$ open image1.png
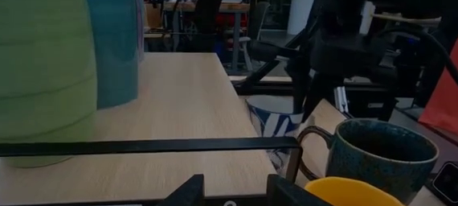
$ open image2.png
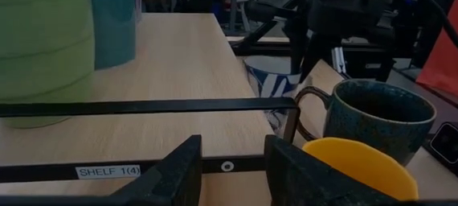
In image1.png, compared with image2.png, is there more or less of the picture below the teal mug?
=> less
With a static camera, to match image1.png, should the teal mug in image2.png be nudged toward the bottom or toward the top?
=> toward the bottom
